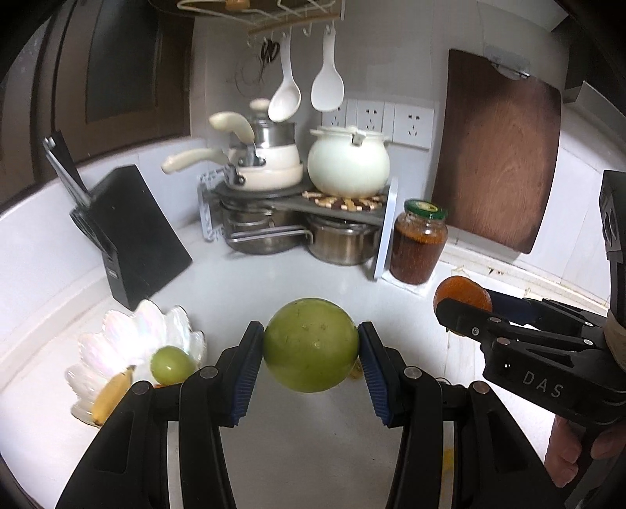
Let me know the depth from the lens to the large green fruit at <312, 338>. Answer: 9.6 cm.
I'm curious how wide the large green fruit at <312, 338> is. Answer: 4.3 cm.
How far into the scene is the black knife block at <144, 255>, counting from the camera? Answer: 33.4 cm.
